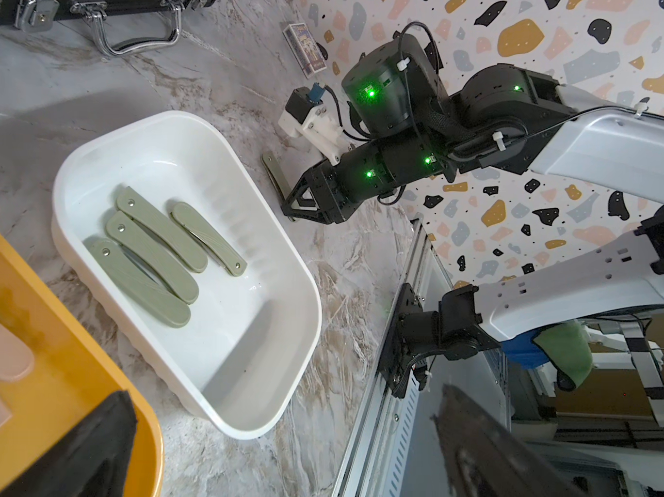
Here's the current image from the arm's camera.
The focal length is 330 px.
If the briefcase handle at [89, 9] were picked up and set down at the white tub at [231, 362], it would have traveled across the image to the right.
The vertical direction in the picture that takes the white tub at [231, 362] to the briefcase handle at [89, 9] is up.
